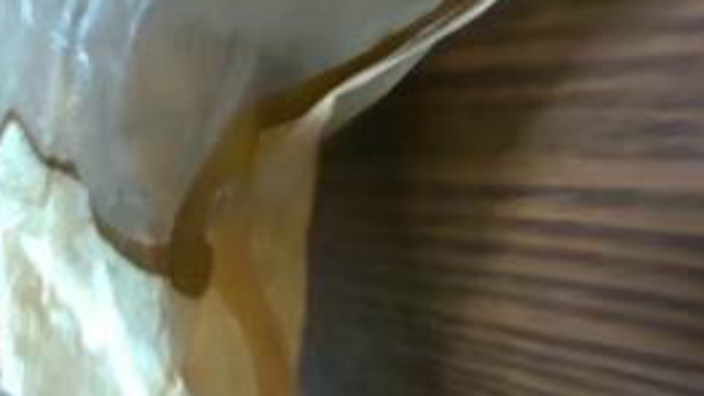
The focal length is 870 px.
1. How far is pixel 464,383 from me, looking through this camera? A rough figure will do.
14 centimeters
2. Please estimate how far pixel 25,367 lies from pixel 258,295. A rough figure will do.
4 centimeters
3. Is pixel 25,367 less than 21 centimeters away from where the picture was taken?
yep
